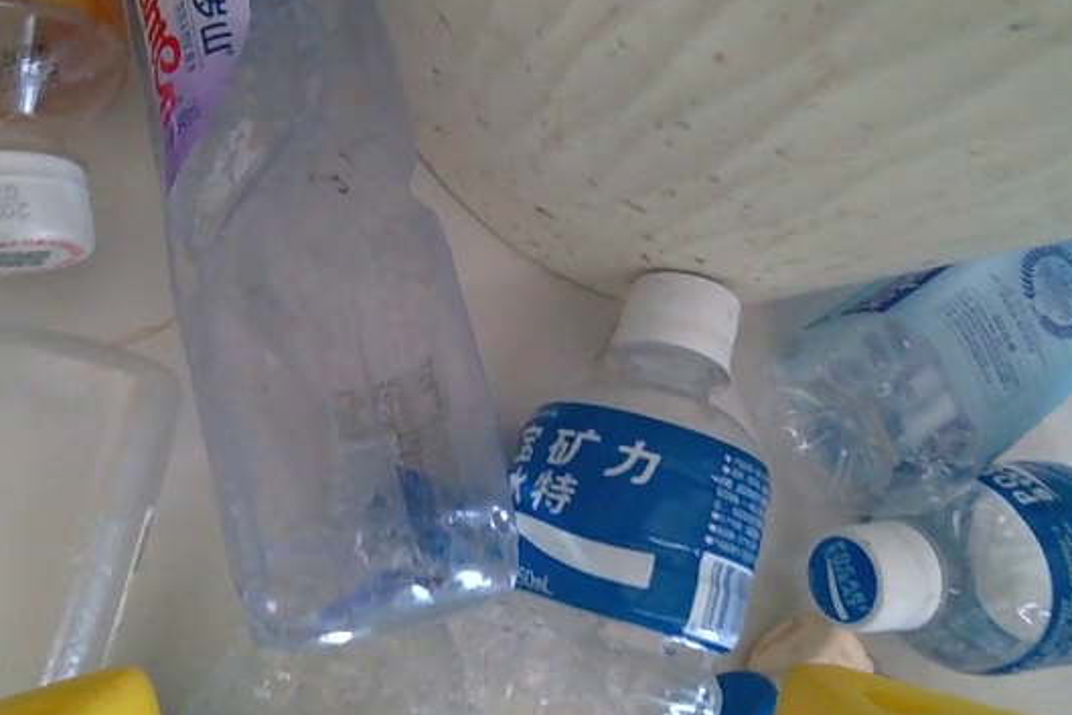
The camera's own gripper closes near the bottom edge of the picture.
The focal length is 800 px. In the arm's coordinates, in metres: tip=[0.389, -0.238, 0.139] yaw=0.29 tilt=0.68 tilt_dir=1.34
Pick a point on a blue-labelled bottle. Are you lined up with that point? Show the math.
Blue-labelled bottle: at (985, 580)
Where the gripper would land if lowered straight down: (369, 652)
Error right in the picture ~ 0.181 m
Error up in the picture ~ 0.002 m
Picture right, in the arm's axes = (cos(yaw), sin(yaw)) = (cos(0.29), sin(0.29)) = (0.958, 0.286)
Picture up, in the arm's axes = (-sin(yaw), cos(yaw)) = (-0.286, 0.958)
Move = error right * picture right + error up * picture up = 0.181 * (0.958, 0.286) + 0.002 * (-0.286, 0.958) = (0.173, 0.054) m
New position = tip + move = (0.389, -0.238) + (0.173, 0.054) = (0.562, -0.184) m
Distance to move = sqrt(0.173**2 + 0.054**2) = 0.181 m
Lined up (within 0.02 m)? 0.181 >= 0.02, so no
